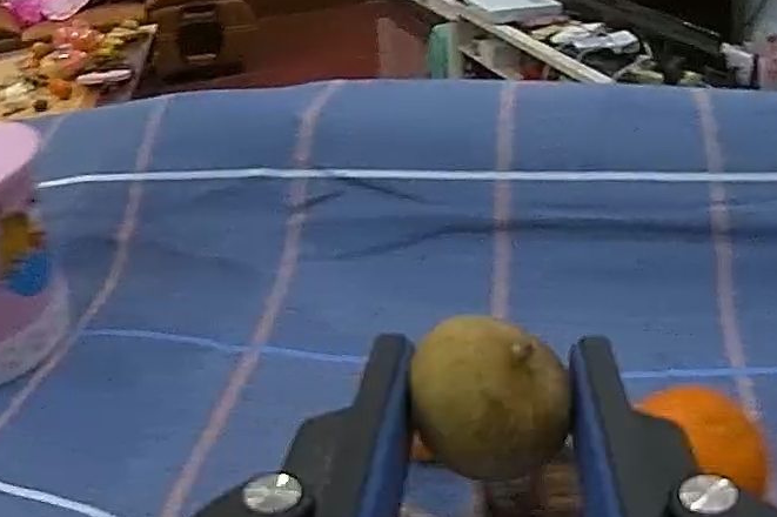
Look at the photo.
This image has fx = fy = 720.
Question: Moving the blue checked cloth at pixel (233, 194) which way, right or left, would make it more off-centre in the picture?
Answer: Left.

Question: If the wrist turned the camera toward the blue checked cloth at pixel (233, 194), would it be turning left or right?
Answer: Left.

